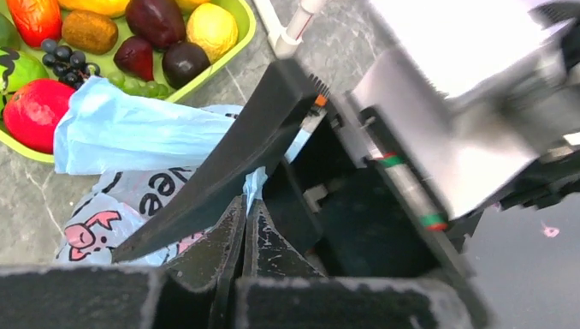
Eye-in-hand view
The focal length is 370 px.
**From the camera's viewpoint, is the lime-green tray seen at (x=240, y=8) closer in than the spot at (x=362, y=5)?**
yes

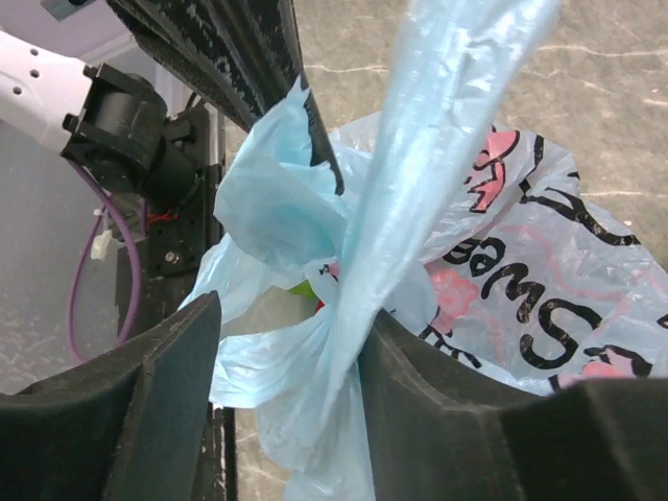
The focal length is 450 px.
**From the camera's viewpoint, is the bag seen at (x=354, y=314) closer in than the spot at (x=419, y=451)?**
no

